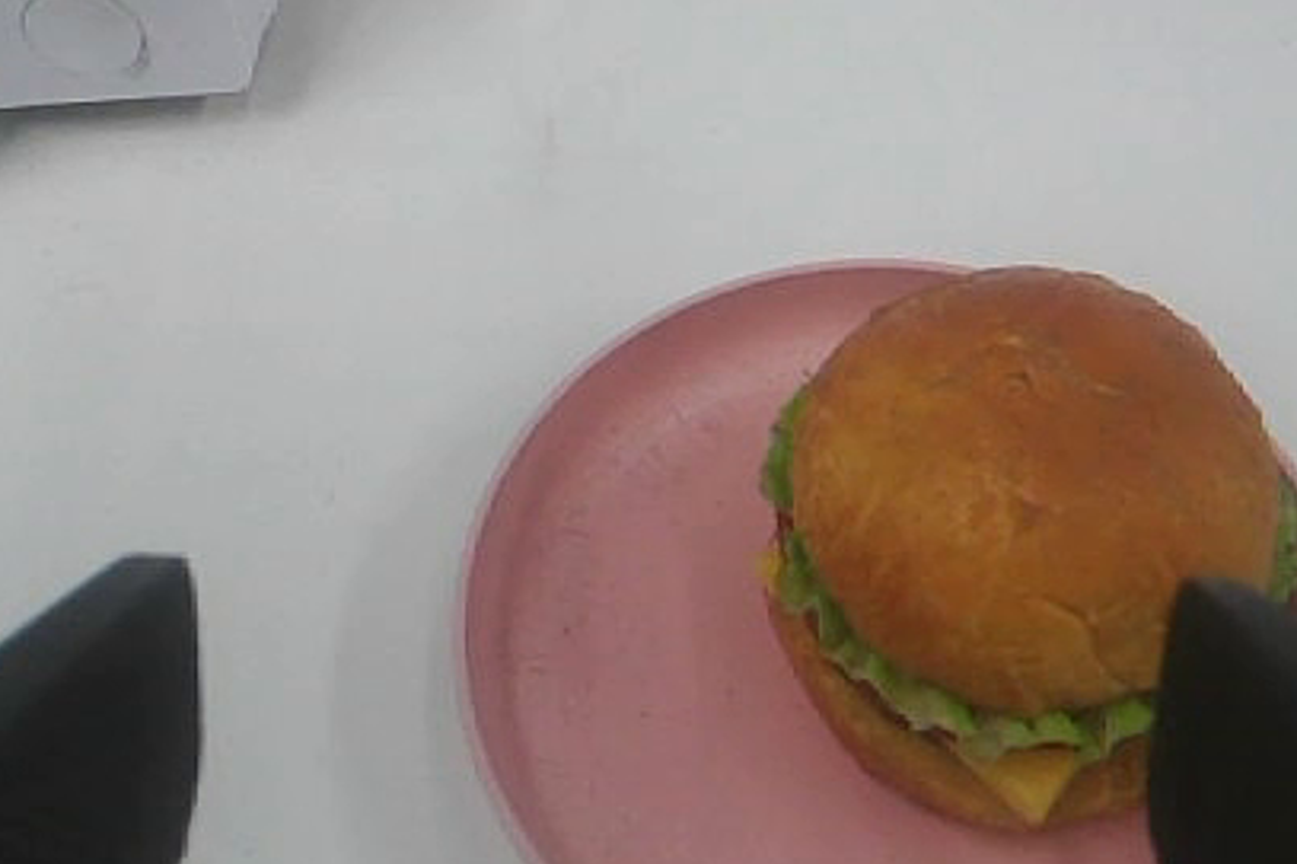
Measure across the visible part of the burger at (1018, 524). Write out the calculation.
Physical size ≈ 12.1 cm
Endpoints: (852, 755), (1170, 316)
Size in pixels = sqrt((1170 - 852)^2 + (755 - 316)^2) = 542 px
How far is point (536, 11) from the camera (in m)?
0.57
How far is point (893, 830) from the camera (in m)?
0.36
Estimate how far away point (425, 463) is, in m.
0.44
